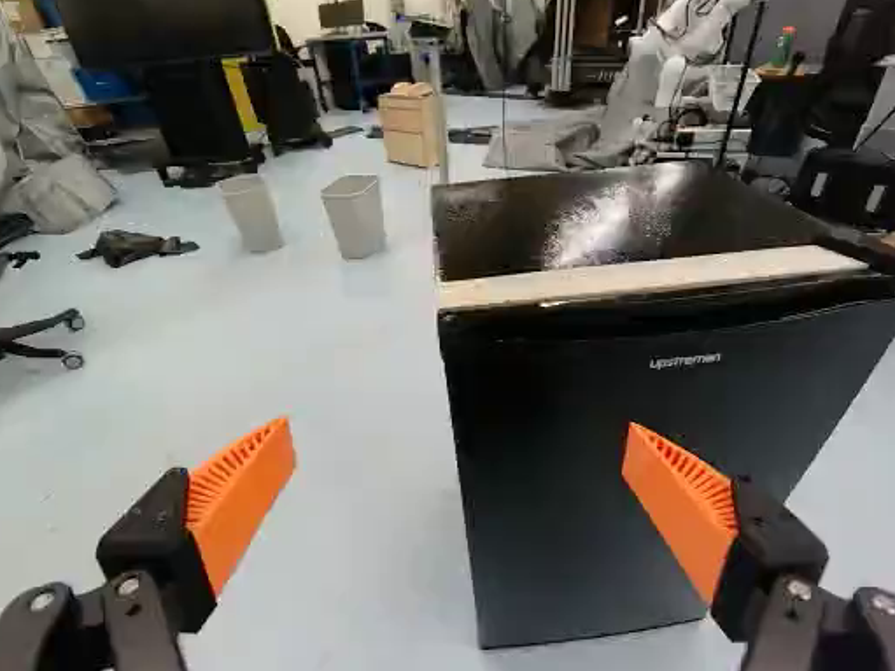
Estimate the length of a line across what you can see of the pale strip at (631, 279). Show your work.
Physical span ~ 42.2 cm
Edges: (439, 299), (850, 257)
Span in the image = sqrt((850 - 439)**2 + (299 - 257)**2) = 413 px
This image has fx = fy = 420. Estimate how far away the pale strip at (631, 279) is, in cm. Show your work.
Depth = focal length * physical span / span in the image = 420 * 42.2 / 413 = 42.9 cm
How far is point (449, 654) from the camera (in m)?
0.816
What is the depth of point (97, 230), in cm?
300.4
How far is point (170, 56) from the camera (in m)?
3.009
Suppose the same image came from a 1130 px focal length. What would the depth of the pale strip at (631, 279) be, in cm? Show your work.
Depth = focal length * physical span / span in the image = 1130 * 42.2 / 413 = 115.5 cm
